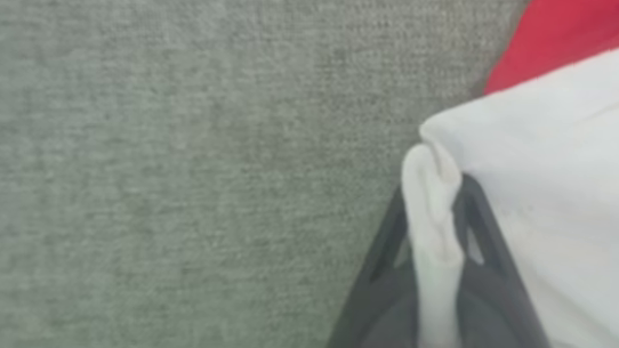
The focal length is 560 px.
Can you tell how far the spot at pixel 571,102 is from the camera?
Approx. 9.4 cm.
The spot at pixel 276,239 is how far from the camera?
Approx. 10.8 cm.
The spot at pixel 284,15 closer than 20 cm to the lens? Yes or no?
Yes.
